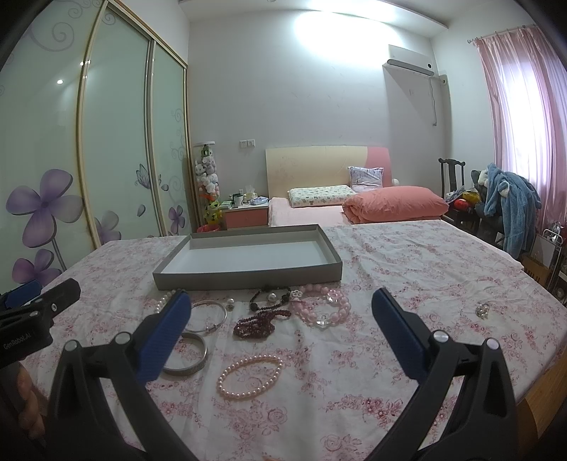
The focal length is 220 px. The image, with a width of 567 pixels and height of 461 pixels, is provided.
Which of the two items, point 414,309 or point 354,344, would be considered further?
point 414,309

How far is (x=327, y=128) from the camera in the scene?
7.485 feet

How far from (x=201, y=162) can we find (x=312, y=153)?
4.022 ft

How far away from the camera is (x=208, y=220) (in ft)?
7.66

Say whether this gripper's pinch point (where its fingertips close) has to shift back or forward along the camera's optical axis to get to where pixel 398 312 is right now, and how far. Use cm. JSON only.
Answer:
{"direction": "back", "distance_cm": 5.0}

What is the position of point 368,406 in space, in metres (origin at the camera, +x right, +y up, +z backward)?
(0.077, -0.157, -0.137)

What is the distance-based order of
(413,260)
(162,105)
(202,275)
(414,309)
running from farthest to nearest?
1. (162,105)
2. (413,260)
3. (202,275)
4. (414,309)

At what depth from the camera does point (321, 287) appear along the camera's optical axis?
0.33 meters

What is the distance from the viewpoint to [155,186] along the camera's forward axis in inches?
60.82

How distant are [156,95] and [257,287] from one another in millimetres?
1985

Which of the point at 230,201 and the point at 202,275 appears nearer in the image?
the point at 202,275

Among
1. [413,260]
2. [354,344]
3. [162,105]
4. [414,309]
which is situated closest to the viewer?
[354,344]

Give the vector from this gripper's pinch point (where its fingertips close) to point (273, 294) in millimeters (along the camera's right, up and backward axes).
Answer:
(-15, -56, -181)

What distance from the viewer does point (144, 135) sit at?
134.9 centimetres

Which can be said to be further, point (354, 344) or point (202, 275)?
point (202, 275)

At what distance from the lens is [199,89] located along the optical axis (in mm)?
2047

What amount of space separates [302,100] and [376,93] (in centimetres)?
98.0

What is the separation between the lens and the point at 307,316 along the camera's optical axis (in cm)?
27.2

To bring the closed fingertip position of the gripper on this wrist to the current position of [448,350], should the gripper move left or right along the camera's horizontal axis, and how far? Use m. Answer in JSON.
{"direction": "right", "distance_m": 0.056}

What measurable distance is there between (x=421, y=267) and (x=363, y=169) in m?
2.17

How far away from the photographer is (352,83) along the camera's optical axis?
2100 millimetres

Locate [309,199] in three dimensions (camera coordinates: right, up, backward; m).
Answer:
(0.256, 0.299, -2.016)

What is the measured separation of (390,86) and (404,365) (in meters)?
3.11

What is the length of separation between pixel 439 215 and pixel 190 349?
1621 millimetres

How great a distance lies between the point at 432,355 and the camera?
5.3cm

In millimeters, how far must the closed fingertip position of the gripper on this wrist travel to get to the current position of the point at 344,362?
137

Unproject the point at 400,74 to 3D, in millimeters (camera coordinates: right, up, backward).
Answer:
(1586, 2116, -2038)
